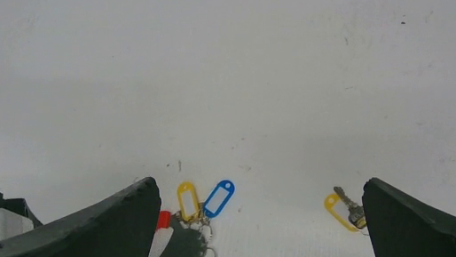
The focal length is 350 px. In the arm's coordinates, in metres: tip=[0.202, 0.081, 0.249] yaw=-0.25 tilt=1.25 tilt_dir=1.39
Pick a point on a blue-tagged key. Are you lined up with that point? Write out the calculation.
Blue-tagged key: pixel (223, 192)
Where the gripper would land if lowered straight down: (310, 238)
Error right in the image ~ -0.099 m
Error up in the image ~ 0.054 m
Image right, in the arm's axes = (cos(yaw), sin(yaw)) = (cos(-0.25), sin(-0.25)) = (0.969, -0.247)
Image up, in the arm's axes = (-sin(yaw), cos(yaw)) = (0.247, 0.969)
Move = error right * image right + error up * image up = -0.099 * (0.969, -0.247) + 0.054 * (0.247, 0.969) = (-0.083, 0.077) m
Target = tip + move = (0.202, 0.081) + (-0.083, 0.077) = (0.119, 0.158) m
Distance to move = sqrt((-0.083)**2 + 0.077**2) = 0.113 m
Lined up (within 0.02 m)? 0.113 >= 0.02, so no
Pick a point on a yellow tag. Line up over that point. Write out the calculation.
Yellow tag: pixel (187, 196)
Where the gripper would land if lowered straight down: (310, 238)
Error right in the image ~ -0.144 m
Error up in the image ~ 0.050 m
Image right, in the arm's axes = (cos(yaw), sin(yaw)) = (cos(-0.25), sin(-0.25)) = (0.969, -0.247)
Image up, in the arm's axes = (-sin(yaw), cos(yaw)) = (0.247, 0.969)
Move = error right * image right + error up * image up = -0.144 * (0.969, -0.247) + 0.050 * (0.247, 0.969) = (-0.127, 0.084) m
Target = tip + move = (0.202, 0.081) + (-0.127, 0.084) = (0.075, 0.165) m
Distance to move = sqrt((-0.127)**2 + 0.084**2) = 0.152 m
Lined up before the move (within 0.02 m)? 0.152 >= 0.02, so no
